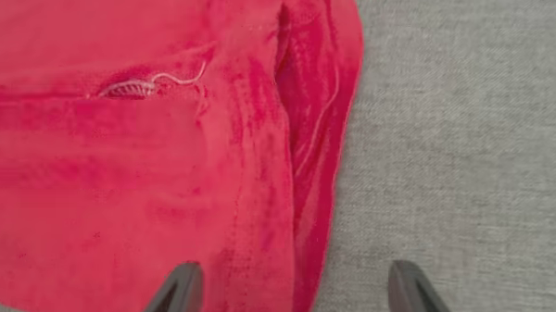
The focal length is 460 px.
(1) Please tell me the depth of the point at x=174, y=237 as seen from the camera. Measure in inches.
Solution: 5.6 in
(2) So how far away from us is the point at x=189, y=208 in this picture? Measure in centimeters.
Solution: 14.5 cm
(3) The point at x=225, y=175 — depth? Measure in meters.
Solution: 0.143 m
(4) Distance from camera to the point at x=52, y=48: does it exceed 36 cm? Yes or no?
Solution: no
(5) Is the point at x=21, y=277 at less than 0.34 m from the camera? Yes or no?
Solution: yes
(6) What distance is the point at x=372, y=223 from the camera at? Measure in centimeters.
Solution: 14.8 cm
